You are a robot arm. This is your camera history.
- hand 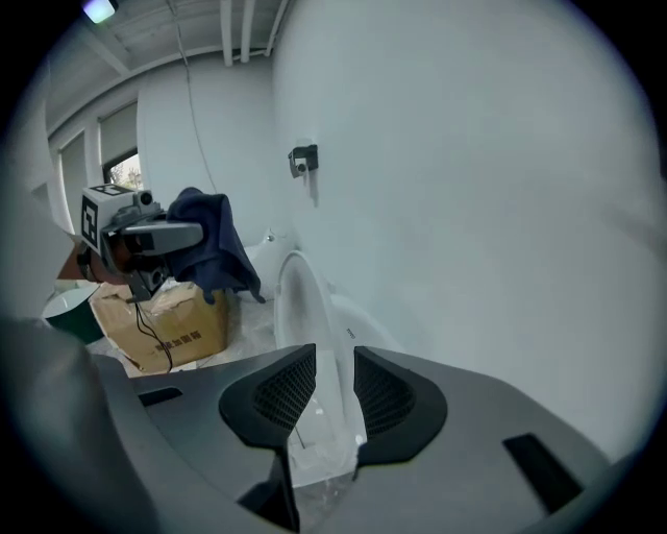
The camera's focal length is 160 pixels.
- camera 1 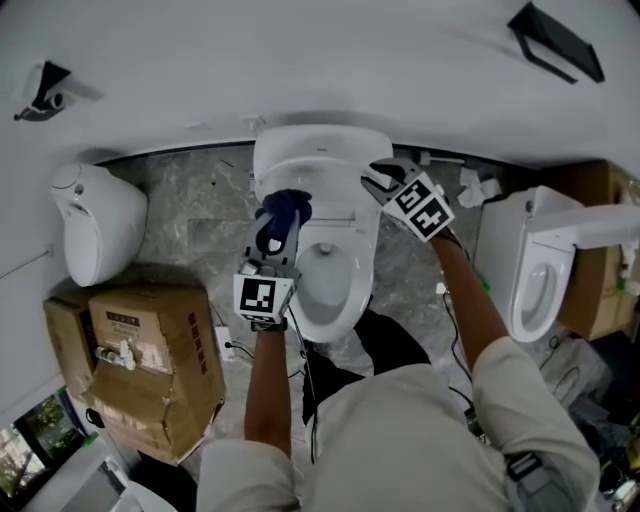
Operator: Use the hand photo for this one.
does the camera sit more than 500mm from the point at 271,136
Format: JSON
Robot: {"value": true}
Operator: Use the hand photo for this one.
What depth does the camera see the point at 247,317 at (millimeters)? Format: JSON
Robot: {"value_mm": 1171}
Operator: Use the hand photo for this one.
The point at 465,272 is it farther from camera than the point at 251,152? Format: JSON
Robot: {"value": false}
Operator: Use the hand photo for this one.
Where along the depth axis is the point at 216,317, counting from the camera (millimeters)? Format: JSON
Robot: {"value_mm": 891}
